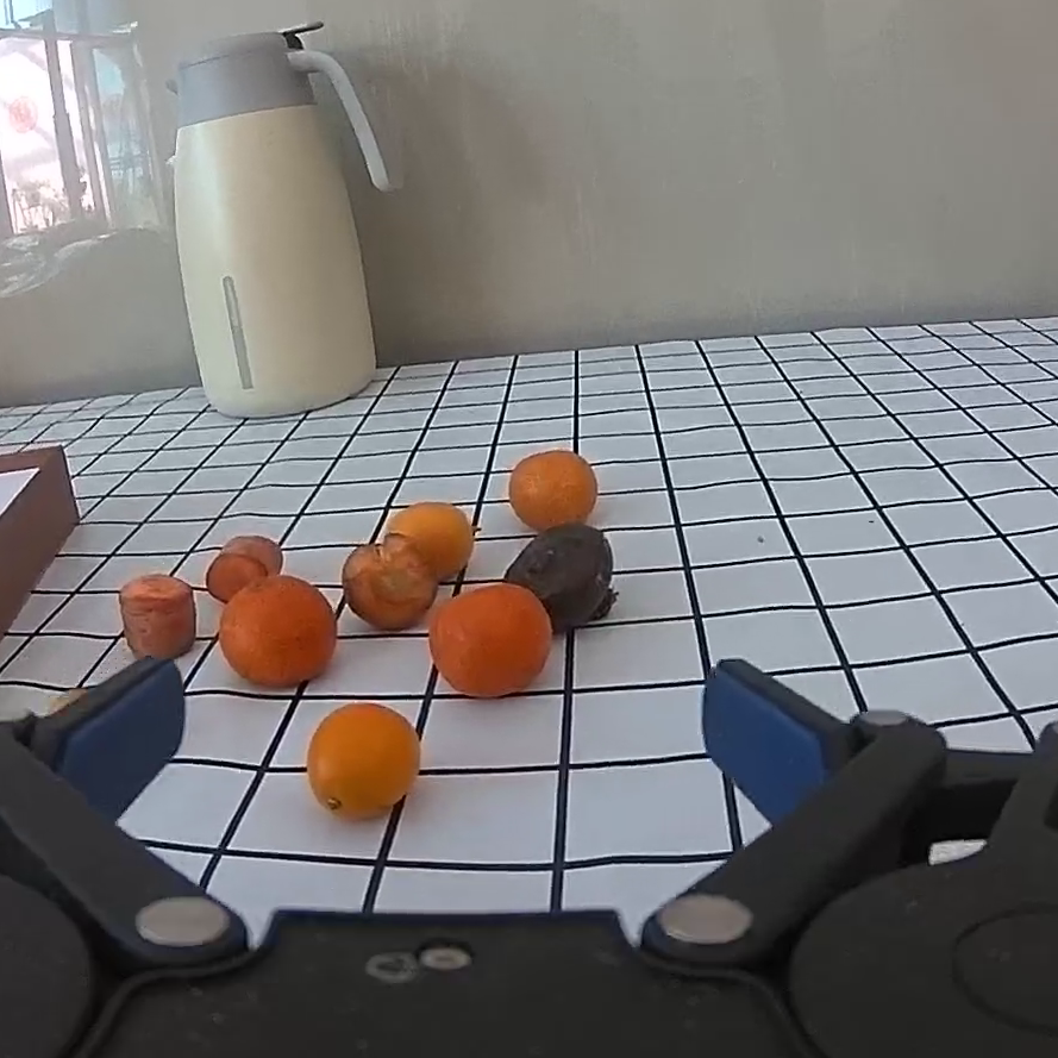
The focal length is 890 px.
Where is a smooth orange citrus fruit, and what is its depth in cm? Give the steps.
Location: (280, 625)
Opposite edges: (219, 630), (336, 630)
Apparent size = 336 - 219 = 117 px
Real size ≈ 4.2 cm
Depth = focal length × real size / apparent size = 890 × 4.2 / 117 = 31.9 cm
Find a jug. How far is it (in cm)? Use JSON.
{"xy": [261, 206], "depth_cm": 58.1}
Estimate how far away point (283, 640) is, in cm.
29.7
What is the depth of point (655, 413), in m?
0.53
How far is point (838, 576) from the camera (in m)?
0.32
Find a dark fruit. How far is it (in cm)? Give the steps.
Location: (564, 565)
Opposite edges: (535, 537), (606, 612)
Apparent size = √((606 - 535)² + (612 - 537)²) = 103 px
Real size ≈ 3.8 cm
Depth = focal length × real size / apparent size = 890 × 3.8 / 103 = 32.8 cm
